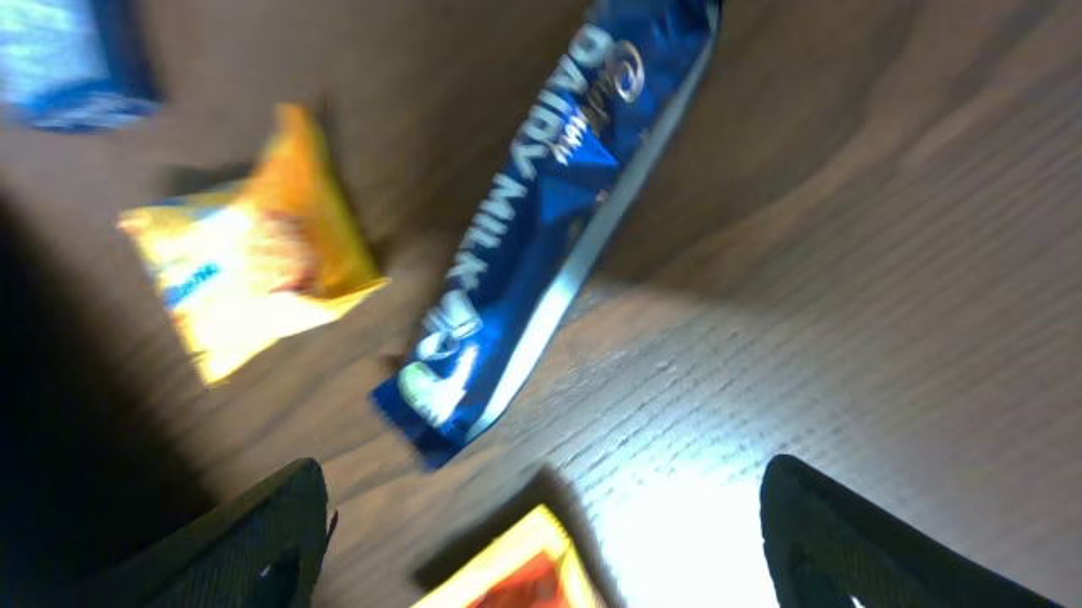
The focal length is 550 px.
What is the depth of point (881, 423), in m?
0.152
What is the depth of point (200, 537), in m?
0.068
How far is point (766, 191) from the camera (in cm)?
15.1
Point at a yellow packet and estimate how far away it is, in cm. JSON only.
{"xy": [261, 269], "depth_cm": 15.1}
